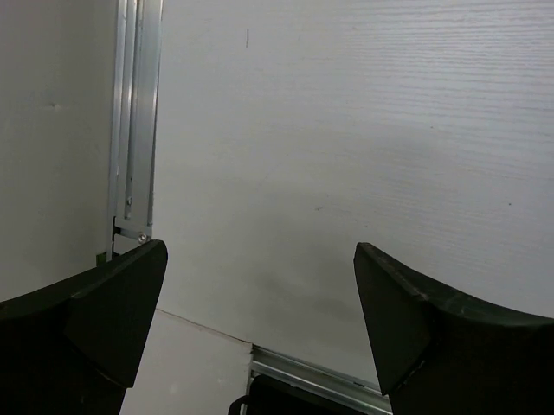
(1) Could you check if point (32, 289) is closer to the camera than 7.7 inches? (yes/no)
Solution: no
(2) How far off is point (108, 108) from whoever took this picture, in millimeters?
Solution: 341 millimeters
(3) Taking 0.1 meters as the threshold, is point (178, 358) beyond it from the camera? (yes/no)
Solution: yes
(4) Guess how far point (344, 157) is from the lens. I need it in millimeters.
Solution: 249 millimeters
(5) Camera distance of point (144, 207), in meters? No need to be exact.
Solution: 0.33 meters
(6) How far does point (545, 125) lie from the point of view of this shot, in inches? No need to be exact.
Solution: 8 inches
